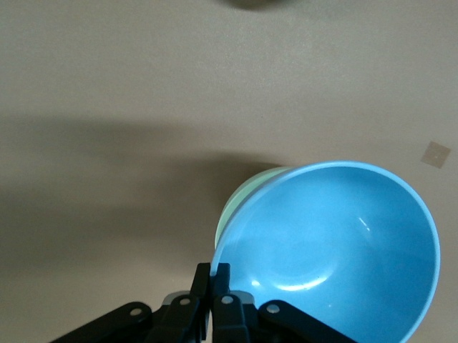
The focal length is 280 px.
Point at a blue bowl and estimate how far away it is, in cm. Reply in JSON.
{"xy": [333, 239], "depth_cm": 18.3}
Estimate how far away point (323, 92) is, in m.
0.268
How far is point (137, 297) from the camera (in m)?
0.308
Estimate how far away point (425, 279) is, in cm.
15.2
